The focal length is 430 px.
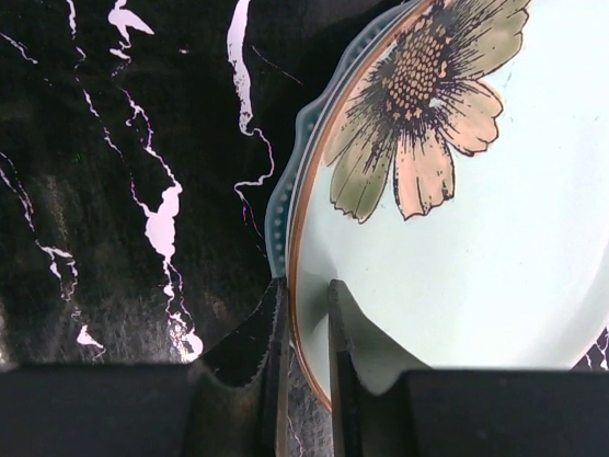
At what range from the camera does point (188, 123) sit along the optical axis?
157 millimetres

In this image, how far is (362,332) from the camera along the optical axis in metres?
0.095

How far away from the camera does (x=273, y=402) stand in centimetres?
7.3

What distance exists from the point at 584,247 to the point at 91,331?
0.767 ft

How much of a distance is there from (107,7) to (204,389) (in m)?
0.142

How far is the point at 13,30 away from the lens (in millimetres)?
133

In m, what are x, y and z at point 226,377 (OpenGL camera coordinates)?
(-0.013, -0.024, -0.070)

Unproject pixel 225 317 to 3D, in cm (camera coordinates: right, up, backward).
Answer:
(-3.4, -3.8, -18.3)

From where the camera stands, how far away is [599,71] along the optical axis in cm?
18.1

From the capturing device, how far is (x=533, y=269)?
21.0cm

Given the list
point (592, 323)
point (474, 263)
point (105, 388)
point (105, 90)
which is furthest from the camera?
point (592, 323)

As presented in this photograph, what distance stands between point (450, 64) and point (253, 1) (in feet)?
0.249

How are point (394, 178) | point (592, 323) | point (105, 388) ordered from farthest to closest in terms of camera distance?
point (592, 323) > point (394, 178) > point (105, 388)

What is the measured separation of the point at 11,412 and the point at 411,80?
6.07 inches

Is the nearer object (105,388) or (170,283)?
(105,388)

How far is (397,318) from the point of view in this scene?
186 millimetres

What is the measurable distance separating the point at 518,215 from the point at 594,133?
0.051m

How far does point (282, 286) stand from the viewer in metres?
0.134

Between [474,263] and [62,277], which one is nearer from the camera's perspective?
[62,277]

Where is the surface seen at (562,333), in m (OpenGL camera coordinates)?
(0.138, -0.056, -0.224)

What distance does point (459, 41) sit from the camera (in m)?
0.156

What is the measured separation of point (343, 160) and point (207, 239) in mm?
62

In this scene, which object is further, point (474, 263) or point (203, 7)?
point (474, 263)
